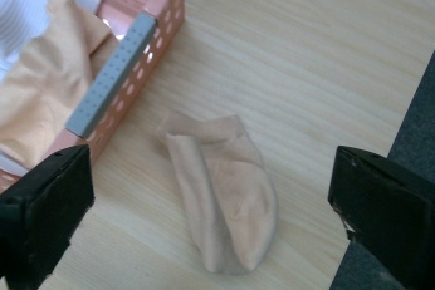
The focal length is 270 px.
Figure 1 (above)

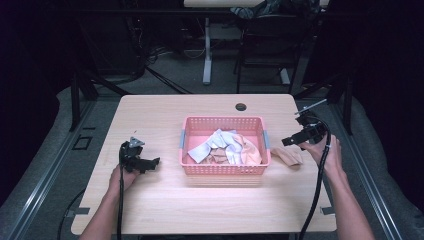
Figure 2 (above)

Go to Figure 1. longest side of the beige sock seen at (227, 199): 12.2 cm
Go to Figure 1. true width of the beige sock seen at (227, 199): 6.9 cm
